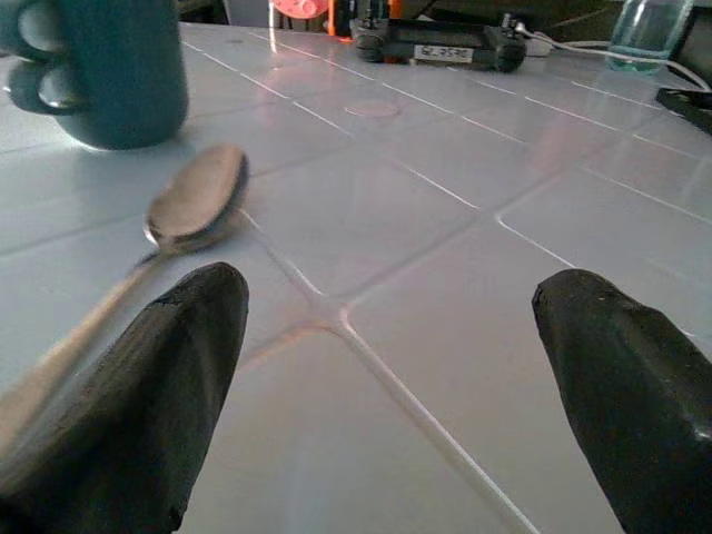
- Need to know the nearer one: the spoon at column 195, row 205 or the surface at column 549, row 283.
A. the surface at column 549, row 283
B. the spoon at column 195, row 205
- A.
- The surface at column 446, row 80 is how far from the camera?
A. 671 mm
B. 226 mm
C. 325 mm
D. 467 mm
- D.
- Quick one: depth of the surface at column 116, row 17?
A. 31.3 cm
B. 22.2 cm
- B.
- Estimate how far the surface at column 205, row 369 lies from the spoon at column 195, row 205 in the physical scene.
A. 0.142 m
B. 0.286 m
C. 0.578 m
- A.
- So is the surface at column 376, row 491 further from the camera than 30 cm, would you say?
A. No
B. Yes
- A.
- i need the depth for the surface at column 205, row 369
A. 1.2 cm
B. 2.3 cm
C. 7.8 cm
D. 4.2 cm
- C.
